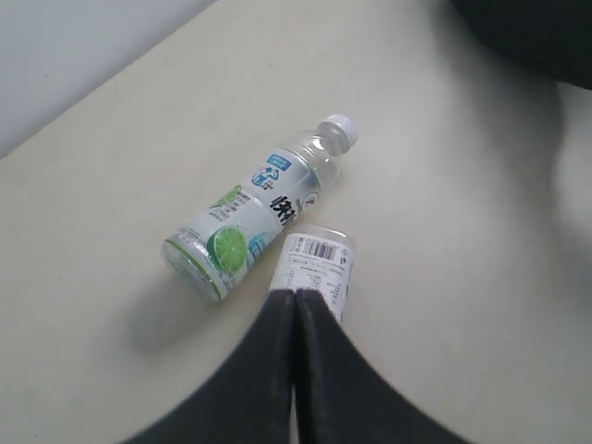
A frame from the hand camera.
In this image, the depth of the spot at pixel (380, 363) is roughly 0.38 m.
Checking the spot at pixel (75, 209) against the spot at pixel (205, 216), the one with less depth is the spot at pixel (205, 216).
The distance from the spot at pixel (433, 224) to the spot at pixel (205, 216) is 0.23 m.
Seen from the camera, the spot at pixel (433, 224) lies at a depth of 0.46 m.
